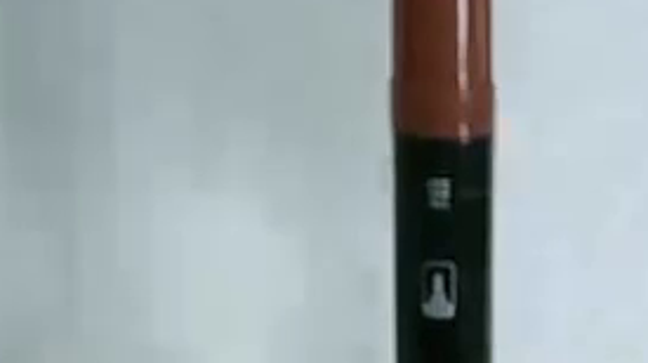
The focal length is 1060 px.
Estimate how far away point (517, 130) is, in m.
0.19
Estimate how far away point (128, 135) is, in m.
0.17
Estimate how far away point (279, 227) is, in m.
0.18
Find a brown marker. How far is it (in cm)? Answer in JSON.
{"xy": [444, 166], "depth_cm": 12.2}
